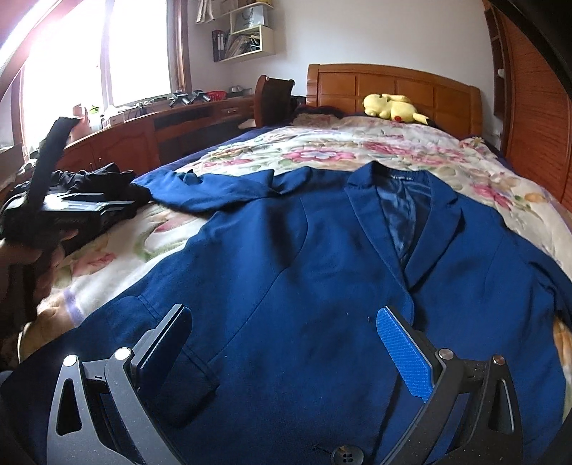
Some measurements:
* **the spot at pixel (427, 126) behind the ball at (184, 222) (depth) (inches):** not visible
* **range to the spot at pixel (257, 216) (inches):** 11
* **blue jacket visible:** yep
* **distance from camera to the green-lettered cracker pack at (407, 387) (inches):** not visible
